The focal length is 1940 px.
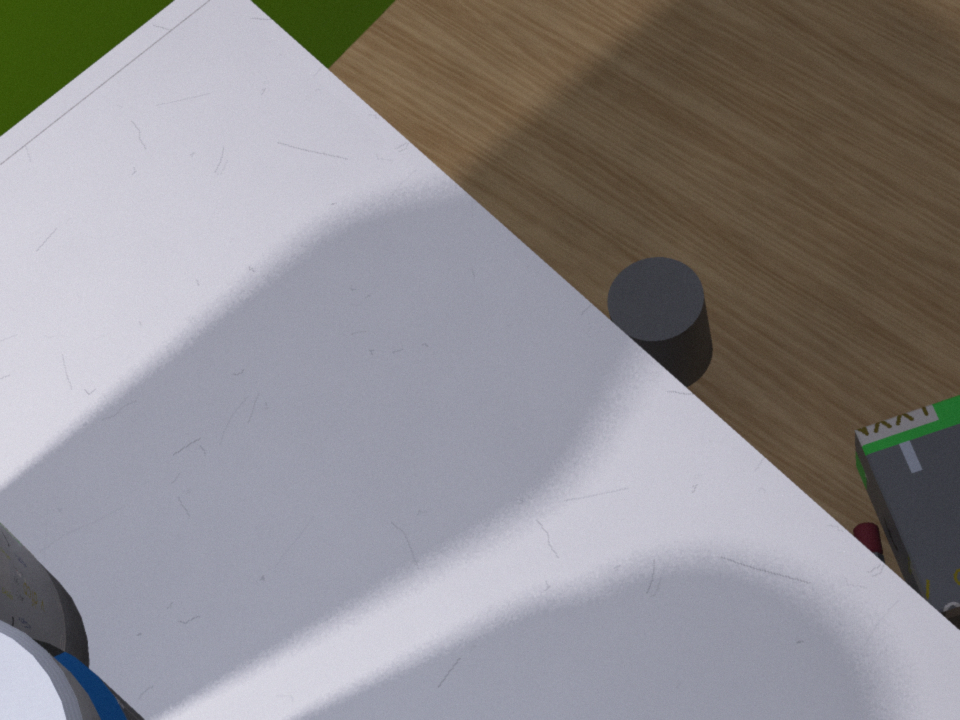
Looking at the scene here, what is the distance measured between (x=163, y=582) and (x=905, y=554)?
11.37 inches

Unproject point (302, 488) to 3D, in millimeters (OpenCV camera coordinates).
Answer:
(-42, 30, 460)

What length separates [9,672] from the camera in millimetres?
313

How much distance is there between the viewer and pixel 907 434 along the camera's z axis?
0.659 m

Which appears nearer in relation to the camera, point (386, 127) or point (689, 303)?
point (386, 127)

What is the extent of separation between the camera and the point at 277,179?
50.4 centimetres

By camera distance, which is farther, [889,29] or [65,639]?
[889,29]

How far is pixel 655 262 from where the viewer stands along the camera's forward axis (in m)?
0.699

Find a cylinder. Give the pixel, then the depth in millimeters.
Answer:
(664, 315), 688 millimeters

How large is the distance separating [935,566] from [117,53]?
1.014 ft

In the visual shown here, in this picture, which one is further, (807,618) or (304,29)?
(304,29)

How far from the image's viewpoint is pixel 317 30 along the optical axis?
54.18 inches

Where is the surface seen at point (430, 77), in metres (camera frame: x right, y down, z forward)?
(-0.021, -0.118, 0.808)

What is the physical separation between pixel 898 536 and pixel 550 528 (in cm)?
24.0

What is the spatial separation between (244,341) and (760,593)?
14.4 cm

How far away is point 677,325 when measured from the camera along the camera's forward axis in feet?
2.248

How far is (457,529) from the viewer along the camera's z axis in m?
0.447

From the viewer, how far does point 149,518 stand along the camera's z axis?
46.4 centimetres
